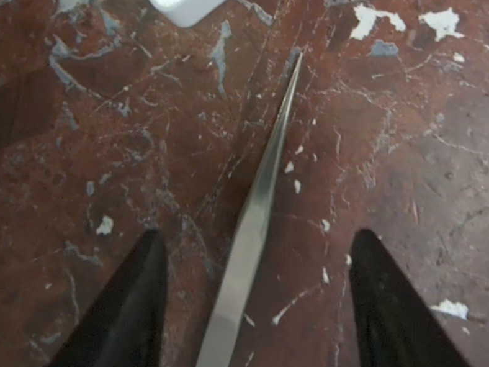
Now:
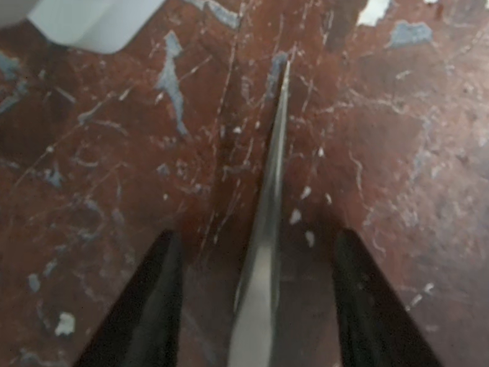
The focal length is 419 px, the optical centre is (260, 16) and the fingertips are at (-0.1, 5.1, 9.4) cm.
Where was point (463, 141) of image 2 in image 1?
[412, 130]
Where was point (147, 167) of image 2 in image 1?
[191, 112]
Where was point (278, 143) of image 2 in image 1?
[285, 111]
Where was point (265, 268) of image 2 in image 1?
[263, 206]
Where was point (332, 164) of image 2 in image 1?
[321, 132]
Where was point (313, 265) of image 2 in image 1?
[296, 207]
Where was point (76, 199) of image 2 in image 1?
[136, 128]
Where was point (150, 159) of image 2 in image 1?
[195, 107]
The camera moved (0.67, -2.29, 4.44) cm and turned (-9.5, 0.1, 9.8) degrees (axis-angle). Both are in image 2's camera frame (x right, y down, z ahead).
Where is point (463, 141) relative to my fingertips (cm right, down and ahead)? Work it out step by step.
In image 1: (412, 130)
Lens distortion: small
Corrected for the turn = (412, 130) rotated by (9.5, -0.1, -9.8) degrees = (418, 32)
Disparity in y = 32 - 141 = -109 px
Pixels from centre = 32 - 16 = 16 px
Depth = (focal length * move down - pixels from centre * move ahead) / disparity = (419 * (-2.29) - 16 * 4.44) / (-109) = (-959.51 - 71.04) / (-109) = -1030.55 / (-109) = 9.5 cm
Right of the camera ≈ 4.6 cm
Down from the camera ≈ 2.6 cm
Offset = (right, down, depth) - fingertips = (4.6, 2.6, 9.5) - (-0.1, 5.1, 9.4) = (4.7, -2.5, 0.1) cm
Between the fingers? no
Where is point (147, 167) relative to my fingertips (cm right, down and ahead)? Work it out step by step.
In image 1: (191, 112)
Lens distortion: small
Corrected for the turn = (191, 112) rotated by (9.5, -0.1, -9.8) degrees = (203, 51)
Disparity in y = 51 - 167 = -116 px
Pixels from centre = 51 - 16 = 35 px
Depth = (focal length * move down - pixels from centre * move ahead) / disparity = (419 * (-2.29) - 35 * 4.44) / (-116) = (-959.51 - 155.4) / (-116) = -1114.91 / (-116) = 9.6 cm
Right of the camera ≈ -2.6 cm
Down from the camera ≈ 3.2 cm
Offset = (right, down, depth) - fingertips = (-2.6, 3.2, 9.6) - (-0.1, 5.1, 9.4) = (-2.5, -1.9, 0.2) cm
Between the fingers? maybe
